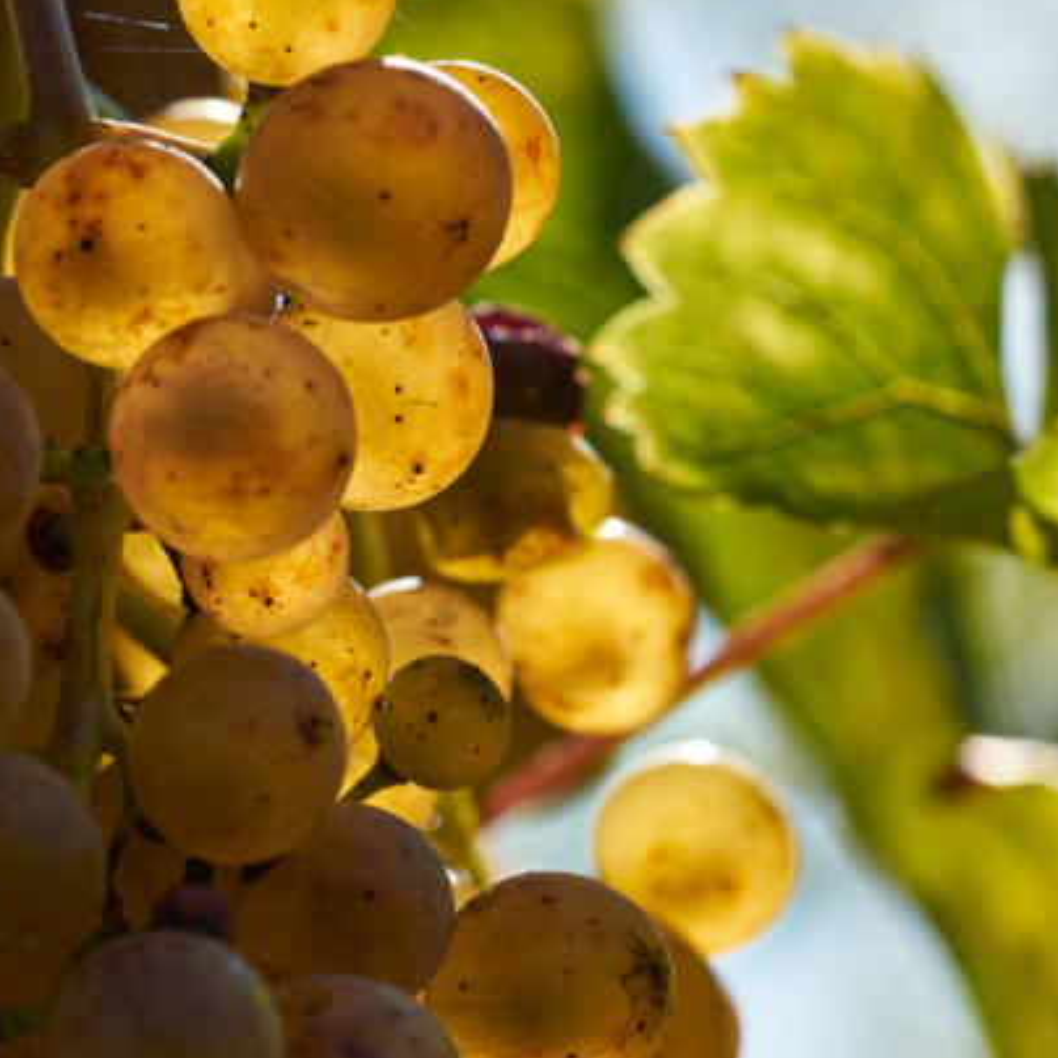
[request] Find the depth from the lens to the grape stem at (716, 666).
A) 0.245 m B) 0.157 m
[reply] A
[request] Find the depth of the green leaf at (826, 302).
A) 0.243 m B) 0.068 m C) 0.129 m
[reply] A
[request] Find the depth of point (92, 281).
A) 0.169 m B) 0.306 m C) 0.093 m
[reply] A
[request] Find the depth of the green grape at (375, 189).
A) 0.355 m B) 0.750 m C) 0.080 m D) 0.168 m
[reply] D
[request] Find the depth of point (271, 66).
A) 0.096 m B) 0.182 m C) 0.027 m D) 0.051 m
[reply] B
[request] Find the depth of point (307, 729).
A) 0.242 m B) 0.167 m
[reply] B
